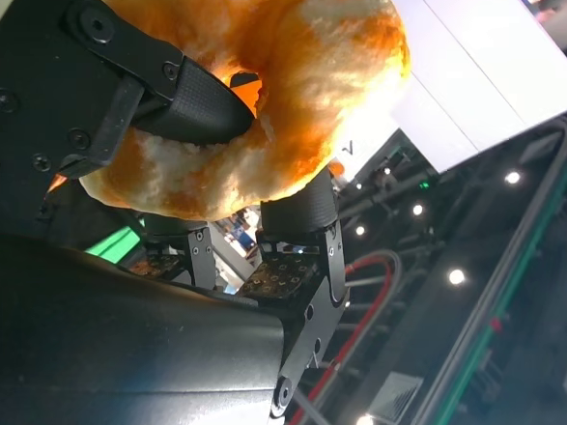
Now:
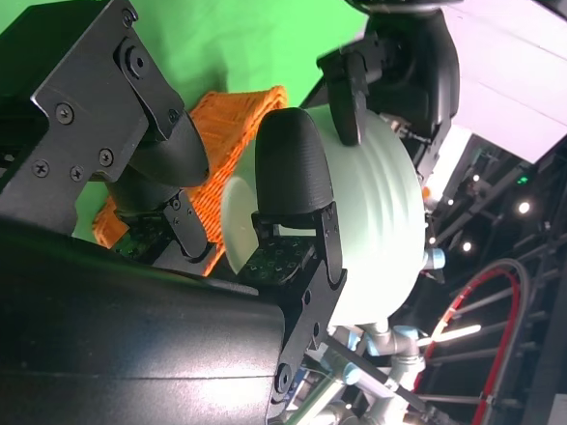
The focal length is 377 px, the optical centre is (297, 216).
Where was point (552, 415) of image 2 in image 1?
[382, 388]
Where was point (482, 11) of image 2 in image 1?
[445, 13]
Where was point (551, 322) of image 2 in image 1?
[406, 312]
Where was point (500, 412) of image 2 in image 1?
[343, 379]
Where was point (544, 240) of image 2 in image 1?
[424, 242]
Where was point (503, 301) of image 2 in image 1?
[374, 286]
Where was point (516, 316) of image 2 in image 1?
[381, 301]
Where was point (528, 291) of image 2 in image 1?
[398, 282]
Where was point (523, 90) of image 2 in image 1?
[453, 103]
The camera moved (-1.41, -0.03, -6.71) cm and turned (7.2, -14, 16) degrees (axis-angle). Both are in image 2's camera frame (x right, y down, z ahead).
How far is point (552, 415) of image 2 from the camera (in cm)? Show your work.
Match in image 1: (382, 388)
Lens distortion: small
Corrected for the turn = (382, 388) rotated by (-7.2, 14, -16) degrees = (558, 422)
Disparity in y = 422 − 415 = 7 px, too small to triangulate
Estimated depth ≈ 264.6 cm
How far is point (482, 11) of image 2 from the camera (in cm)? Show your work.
Match in image 1: (445, 13)
Lens distortion: small
Corrected for the turn = (445, 13) rotated by (-7.2, 14, -16) degrees = (487, 5)
Disparity in y = 5 − 11 = -6 px, too small to triangulate
Estimated depth ≈ 214.6 cm
